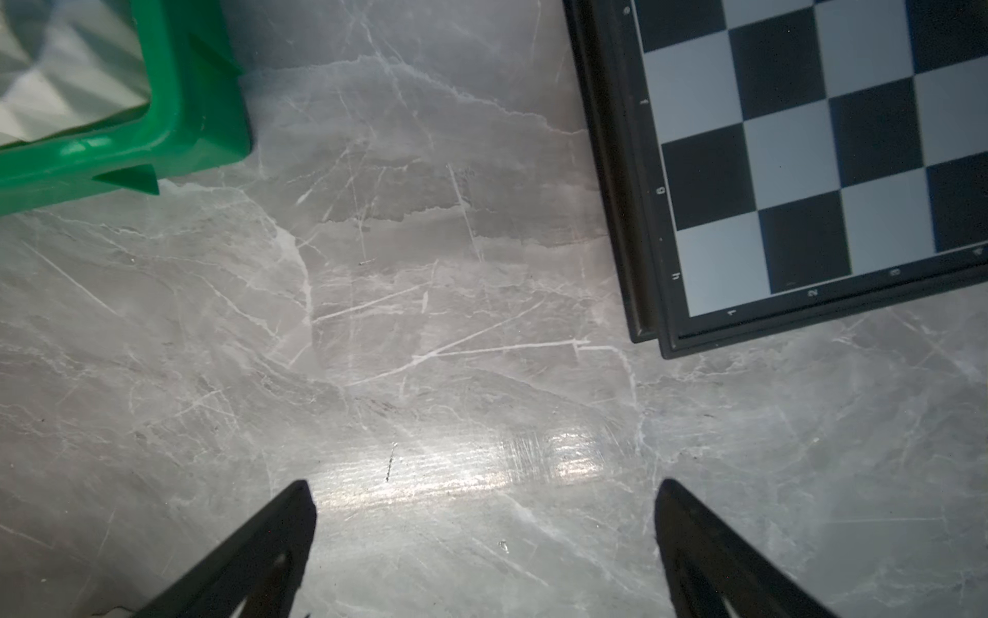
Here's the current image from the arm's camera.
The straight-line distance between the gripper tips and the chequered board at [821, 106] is 19.8 cm.
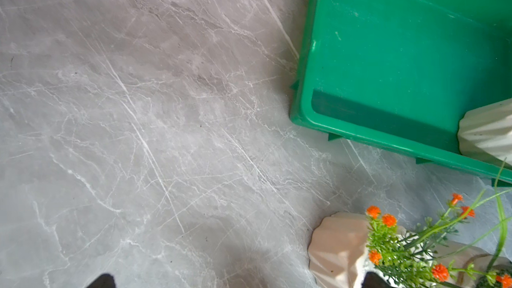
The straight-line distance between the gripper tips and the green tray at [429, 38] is 42.7 cm.
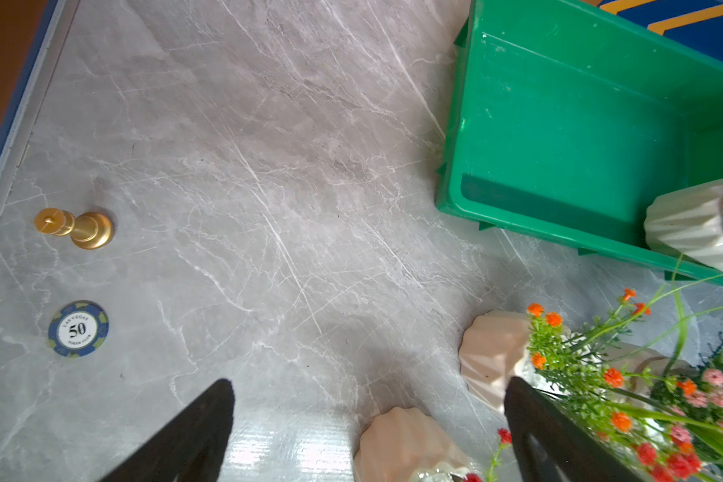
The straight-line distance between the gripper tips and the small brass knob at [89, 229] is 26.2 cm.
